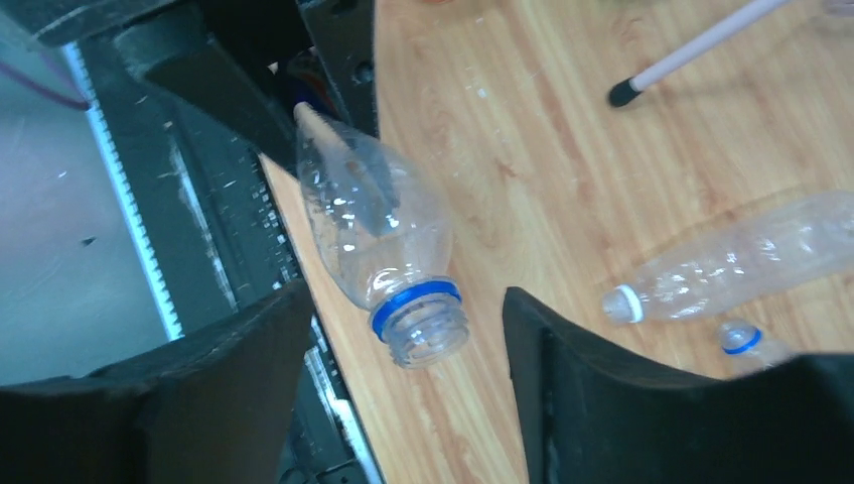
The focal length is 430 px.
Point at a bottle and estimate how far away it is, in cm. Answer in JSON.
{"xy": [784, 247], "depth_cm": 32.7}
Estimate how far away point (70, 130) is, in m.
0.406
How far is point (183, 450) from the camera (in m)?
0.070
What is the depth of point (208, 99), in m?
0.122
